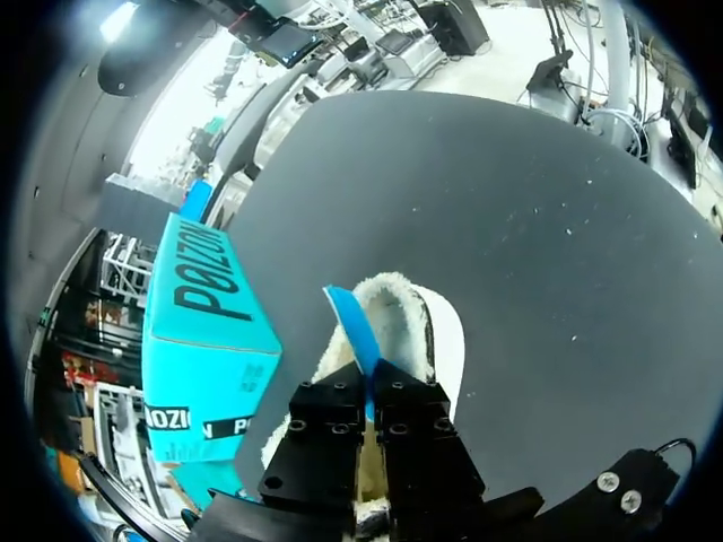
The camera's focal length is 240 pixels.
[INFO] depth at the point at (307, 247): 27.7 centimeters
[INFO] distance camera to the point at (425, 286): 18.0 centimeters
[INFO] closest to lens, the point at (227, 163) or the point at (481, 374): the point at (481, 374)
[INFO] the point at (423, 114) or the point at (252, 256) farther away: the point at (252, 256)
